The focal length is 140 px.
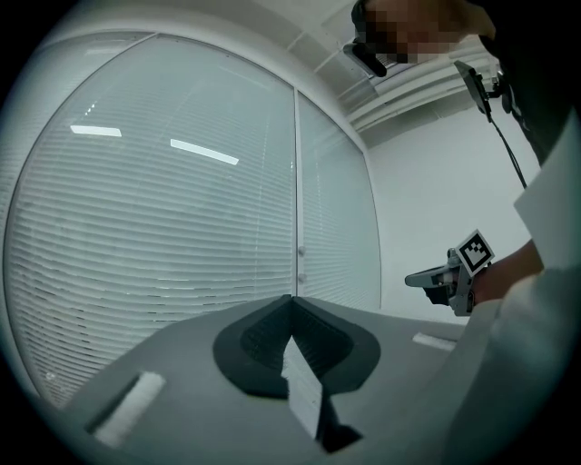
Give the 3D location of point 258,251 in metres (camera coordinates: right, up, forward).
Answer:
(-0.110, -0.067, 0.451)

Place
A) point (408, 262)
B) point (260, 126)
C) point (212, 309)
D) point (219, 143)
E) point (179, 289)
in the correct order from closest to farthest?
point (179, 289)
point (212, 309)
point (219, 143)
point (260, 126)
point (408, 262)

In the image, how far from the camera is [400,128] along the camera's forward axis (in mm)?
1320

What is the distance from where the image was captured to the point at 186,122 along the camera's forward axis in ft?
1.070

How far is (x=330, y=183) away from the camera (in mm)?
823

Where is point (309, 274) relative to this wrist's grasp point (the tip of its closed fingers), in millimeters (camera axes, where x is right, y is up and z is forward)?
(70, -135, 462)

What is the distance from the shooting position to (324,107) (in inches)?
39.75

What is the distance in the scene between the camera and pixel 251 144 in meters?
0.495

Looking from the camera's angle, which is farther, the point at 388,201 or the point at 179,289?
the point at 388,201

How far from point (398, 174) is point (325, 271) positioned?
1571mm

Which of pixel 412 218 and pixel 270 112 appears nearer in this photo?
pixel 270 112

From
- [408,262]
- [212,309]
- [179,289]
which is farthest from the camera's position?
[408,262]

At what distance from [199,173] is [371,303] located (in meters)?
1.405

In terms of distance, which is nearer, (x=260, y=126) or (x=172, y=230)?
(x=172, y=230)

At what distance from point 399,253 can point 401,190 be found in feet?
2.368

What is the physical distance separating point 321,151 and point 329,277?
2.590 feet

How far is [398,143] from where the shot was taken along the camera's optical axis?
1.351 metres

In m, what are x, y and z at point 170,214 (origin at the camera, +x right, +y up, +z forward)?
(-0.320, 0.043, 0.293)

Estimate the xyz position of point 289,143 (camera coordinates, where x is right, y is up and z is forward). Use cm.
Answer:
(-1.0, 45.7, 63.8)

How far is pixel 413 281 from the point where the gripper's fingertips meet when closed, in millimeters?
286

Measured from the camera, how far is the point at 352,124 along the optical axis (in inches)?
57.87

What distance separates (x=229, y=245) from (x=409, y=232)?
161.6 cm

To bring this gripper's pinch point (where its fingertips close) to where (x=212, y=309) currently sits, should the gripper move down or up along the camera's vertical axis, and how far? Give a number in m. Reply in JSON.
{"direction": "down", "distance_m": 0.167}

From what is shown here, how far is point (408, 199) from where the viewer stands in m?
1.210

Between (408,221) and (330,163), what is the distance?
108.1 centimetres

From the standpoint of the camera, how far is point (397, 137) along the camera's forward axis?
136.1 centimetres

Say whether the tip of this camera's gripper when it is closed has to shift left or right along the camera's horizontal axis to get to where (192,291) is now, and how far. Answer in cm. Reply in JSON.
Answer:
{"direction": "left", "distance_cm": 26.8}
